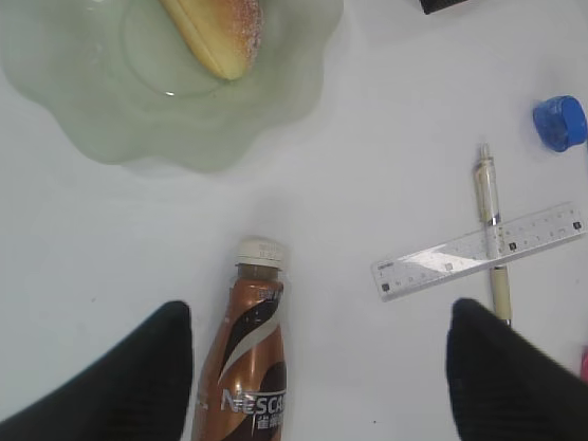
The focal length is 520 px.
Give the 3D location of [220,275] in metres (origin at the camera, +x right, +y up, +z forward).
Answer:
(-0.054, -0.040, 0.388)

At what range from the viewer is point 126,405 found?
84mm

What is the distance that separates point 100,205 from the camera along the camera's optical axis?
384 millimetres

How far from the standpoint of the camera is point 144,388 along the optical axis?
9.2 centimetres

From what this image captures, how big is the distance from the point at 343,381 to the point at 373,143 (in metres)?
0.180

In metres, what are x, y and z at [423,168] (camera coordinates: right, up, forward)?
(0.100, 0.040, 0.398)

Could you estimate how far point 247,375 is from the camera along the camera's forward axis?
332mm

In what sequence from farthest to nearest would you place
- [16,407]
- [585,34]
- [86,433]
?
1. [585,34]
2. [16,407]
3. [86,433]

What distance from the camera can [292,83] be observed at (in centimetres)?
36.1

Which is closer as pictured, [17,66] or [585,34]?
[17,66]

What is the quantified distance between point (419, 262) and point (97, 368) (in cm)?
33.1

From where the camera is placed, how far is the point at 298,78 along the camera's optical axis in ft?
1.172

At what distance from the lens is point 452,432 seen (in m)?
0.395

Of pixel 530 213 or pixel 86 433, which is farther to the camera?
pixel 530 213

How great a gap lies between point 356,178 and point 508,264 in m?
0.135

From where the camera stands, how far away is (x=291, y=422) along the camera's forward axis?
1.274 ft

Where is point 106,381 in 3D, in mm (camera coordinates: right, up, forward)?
(-30, -26, 86)

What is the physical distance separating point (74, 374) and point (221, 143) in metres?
0.194

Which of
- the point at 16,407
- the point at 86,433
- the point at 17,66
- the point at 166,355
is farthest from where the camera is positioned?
the point at 16,407

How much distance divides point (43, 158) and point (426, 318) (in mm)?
305

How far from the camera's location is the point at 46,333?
0.379 meters

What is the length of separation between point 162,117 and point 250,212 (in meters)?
0.093

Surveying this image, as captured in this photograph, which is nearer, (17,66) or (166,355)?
(166,355)
